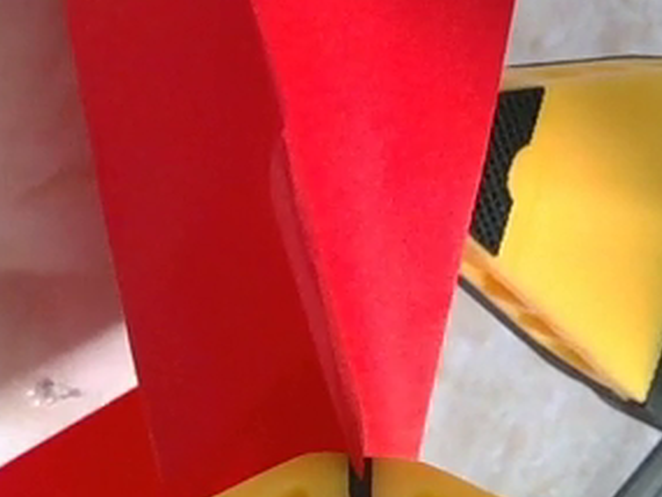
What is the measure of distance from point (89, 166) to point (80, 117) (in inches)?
0.44

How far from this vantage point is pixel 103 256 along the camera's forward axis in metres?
0.209

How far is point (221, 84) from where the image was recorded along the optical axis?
4.06 inches

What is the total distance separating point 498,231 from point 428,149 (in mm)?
27

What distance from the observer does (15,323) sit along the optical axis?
0.635 feet

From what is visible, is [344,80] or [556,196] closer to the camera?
[344,80]

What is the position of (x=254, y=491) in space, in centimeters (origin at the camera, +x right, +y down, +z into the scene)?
(-0.7, 2.1, 8.4)

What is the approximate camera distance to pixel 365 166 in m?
0.099

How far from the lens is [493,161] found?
0.120 meters

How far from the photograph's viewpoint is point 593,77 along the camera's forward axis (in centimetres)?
12.7

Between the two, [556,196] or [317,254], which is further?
[556,196]

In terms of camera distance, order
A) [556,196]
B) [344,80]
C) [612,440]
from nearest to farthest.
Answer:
[344,80]
[556,196]
[612,440]

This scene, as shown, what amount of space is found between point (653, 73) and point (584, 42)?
0.954 ft

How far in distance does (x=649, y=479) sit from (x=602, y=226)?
48.6cm

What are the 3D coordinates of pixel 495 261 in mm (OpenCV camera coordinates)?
(23, 2, 125)

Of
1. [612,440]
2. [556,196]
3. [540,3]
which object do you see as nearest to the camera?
[556,196]

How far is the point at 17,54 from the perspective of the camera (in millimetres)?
183

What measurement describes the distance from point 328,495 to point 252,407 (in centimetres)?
2.9

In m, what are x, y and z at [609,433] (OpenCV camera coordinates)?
(0.151, 0.099, 0.498)

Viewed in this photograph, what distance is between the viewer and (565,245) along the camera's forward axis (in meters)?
0.131

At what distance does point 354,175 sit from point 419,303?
1.6 centimetres

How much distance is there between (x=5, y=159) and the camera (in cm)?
18.6

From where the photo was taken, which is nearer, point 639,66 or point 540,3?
point 639,66
